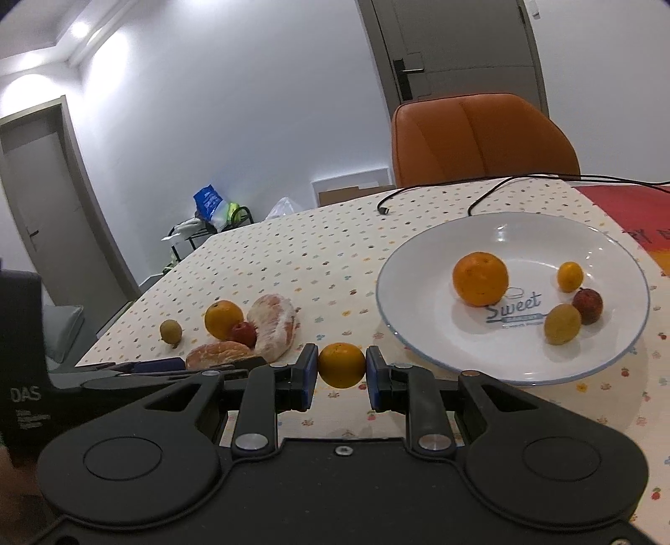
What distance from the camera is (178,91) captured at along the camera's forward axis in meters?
1.573

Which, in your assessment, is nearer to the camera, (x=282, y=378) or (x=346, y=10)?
(x=282, y=378)

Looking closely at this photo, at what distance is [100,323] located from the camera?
6.789ft

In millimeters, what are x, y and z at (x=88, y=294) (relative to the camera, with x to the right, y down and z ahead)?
(-2164, 145, 1985)

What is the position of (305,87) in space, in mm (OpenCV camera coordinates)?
(-216, -1040, 1483)

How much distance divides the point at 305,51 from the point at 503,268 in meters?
1.711

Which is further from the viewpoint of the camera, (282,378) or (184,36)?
(184,36)

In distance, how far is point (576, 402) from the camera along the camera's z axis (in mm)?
133

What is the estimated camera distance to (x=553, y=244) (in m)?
0.236

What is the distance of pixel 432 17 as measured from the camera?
1.139 m

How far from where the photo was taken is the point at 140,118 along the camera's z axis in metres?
1.703

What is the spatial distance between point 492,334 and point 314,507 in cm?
19.0

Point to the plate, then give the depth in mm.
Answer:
(418, 319), 217 mm

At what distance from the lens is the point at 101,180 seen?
2010mm

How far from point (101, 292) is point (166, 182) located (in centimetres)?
117.2

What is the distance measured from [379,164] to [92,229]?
8.002 feet

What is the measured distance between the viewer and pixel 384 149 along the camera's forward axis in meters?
1.597

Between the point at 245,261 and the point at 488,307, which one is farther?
the point at 245,261
